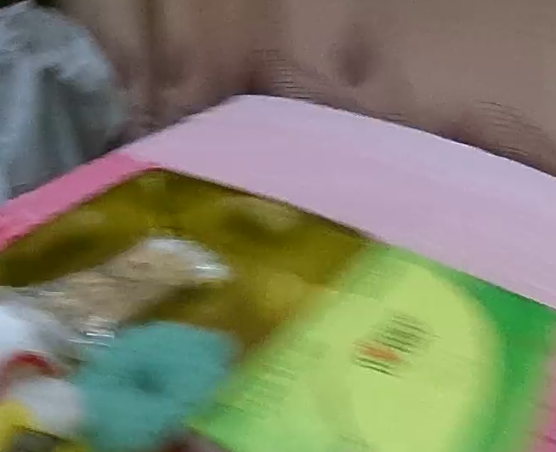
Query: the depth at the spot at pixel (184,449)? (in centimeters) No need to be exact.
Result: Around 16 centimeters
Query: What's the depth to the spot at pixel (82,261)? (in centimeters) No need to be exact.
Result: Around 32 centimeters
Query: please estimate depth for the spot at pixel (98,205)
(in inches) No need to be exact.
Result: Around 13 inches
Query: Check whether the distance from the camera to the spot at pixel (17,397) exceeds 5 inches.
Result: Yes
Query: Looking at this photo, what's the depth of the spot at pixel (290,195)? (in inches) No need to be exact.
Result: Around 16 inches
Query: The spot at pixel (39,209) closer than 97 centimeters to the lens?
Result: Yes
